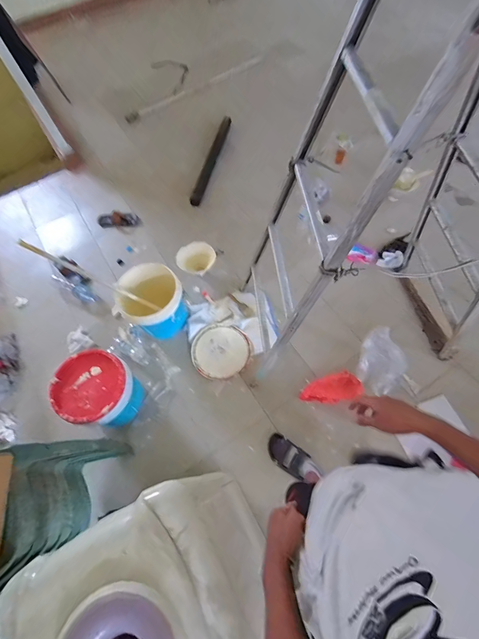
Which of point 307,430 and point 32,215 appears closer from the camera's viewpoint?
point 307,430

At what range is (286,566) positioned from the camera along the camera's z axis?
0.448 meters

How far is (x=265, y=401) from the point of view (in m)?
1.408

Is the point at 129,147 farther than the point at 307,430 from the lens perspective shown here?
Yes

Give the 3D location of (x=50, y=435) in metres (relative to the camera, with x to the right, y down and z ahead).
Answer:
(-0.923, 0.566, 1.481)

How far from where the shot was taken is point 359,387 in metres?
1.311

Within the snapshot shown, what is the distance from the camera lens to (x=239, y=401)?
1417mm

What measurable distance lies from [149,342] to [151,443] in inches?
18.62

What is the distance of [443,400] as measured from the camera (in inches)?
52.28

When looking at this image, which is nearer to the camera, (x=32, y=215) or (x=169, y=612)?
(x=169, y=612)

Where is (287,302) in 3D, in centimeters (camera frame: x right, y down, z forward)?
(16.0, -5.5, 101.0)

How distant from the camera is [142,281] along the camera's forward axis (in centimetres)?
140.2

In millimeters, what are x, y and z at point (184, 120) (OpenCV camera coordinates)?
(-377, -1370, 2094)

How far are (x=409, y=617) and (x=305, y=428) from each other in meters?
1.217

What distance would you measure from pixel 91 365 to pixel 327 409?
3.376 ft

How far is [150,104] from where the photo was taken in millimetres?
2154

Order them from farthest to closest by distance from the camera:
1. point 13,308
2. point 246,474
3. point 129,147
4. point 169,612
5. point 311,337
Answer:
point 129,147
point 13,308
point 311,337
point 246,474
point 169,612

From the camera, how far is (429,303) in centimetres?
145.7

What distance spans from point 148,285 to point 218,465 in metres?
0.862

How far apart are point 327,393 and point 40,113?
2.311 m

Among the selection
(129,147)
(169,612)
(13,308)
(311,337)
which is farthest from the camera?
(129,147)

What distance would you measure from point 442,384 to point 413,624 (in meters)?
1.421

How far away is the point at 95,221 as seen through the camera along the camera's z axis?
6.122ft
